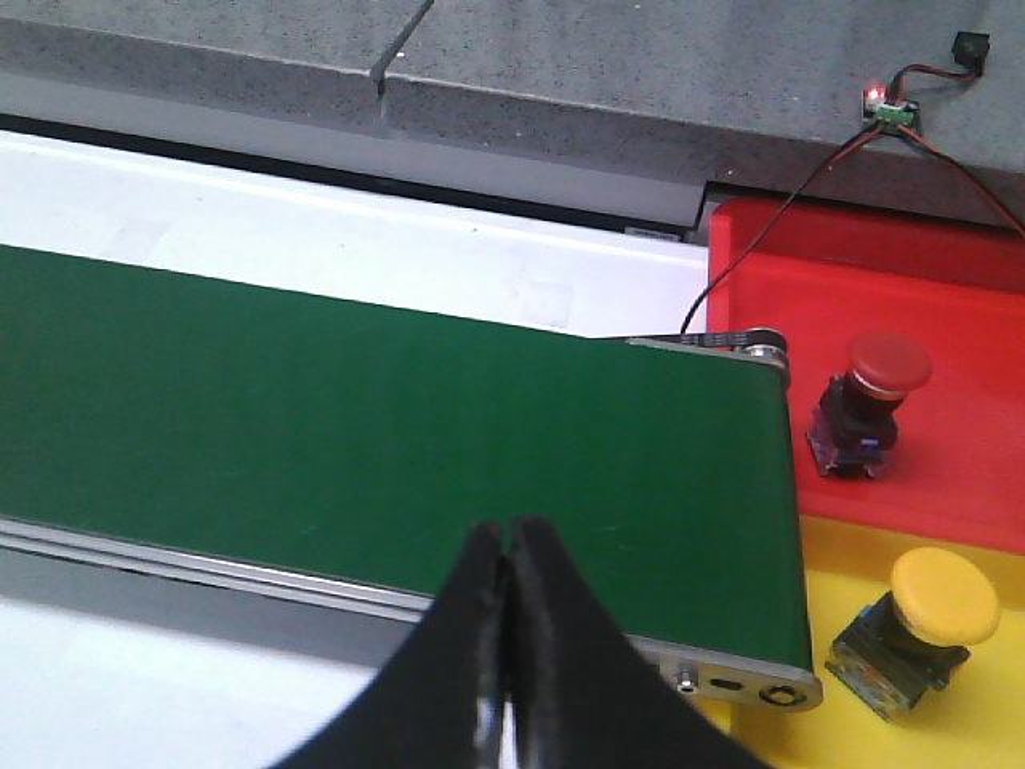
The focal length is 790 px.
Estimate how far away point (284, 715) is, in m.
0.326
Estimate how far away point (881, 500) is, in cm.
40.9
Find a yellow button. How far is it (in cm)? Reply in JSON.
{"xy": [948, 604], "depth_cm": 29.0}
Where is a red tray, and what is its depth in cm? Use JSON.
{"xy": [820, 281], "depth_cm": 53.0}
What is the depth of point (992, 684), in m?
0.347
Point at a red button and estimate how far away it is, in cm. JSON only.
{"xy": [891, 361], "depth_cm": 37.3}
